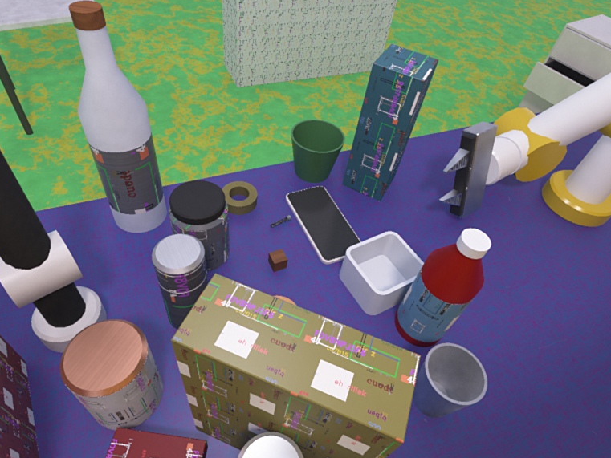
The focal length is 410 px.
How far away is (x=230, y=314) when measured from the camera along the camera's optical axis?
0.29 metres

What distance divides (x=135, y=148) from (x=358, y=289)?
1.105 feet

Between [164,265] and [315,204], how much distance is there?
0.31m

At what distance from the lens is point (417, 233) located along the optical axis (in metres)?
0.67

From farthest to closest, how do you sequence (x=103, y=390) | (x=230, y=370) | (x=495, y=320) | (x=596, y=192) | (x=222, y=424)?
(x=596, y=192) > (x=495, y=320) > (x=222, y=424) > (x=103, y=390) > (x=230, y=370)

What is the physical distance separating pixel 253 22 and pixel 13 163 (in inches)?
47.80

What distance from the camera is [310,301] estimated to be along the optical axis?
0.56m

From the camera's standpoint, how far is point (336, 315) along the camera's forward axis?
55.0 centimetres

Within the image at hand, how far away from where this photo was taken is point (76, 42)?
2.29 meters

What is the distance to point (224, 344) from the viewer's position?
0.918 ft

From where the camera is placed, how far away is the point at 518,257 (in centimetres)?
65.8

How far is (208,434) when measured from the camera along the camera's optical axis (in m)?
0.43

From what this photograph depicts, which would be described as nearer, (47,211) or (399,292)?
(399,292)

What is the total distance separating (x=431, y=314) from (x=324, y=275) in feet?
0.55

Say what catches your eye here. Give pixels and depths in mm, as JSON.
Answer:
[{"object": "can", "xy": [112, 373], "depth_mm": 361}, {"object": "jar", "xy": [202, 218], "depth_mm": 486}, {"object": "bin", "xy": [381, 269], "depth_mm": 605}, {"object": "cup", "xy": [450, 379], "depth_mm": 486}]

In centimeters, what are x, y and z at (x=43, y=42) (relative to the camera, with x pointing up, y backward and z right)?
(102.9, -224.0, -144.5)

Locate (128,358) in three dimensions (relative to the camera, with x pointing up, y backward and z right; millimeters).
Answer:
(-117, -371, -160)

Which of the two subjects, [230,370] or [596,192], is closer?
[230,370]
